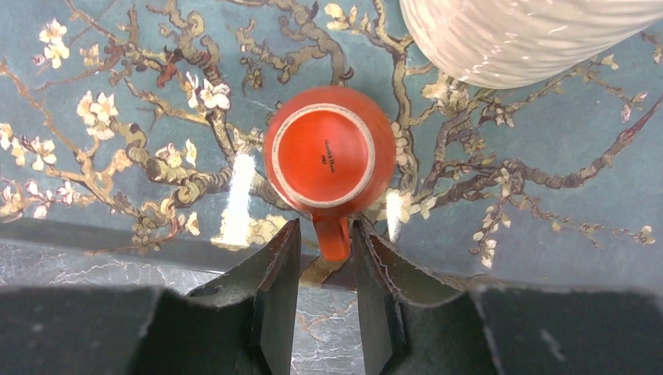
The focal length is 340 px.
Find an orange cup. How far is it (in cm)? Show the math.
Position in the image: (330, 144)
Opposite edges: (292, 99), (368, 205)
Apparent span = sqrt((368 - 292)**2 + (205 - 99)**2) = 130 px
True span ~ 4.9 cm
Distance = focal length * true span / apparent span = 340 * 4.9 / 130 = 12.8 cm
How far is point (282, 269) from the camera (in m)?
0.09
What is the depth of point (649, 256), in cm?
17.6
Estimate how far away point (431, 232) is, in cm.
18.0
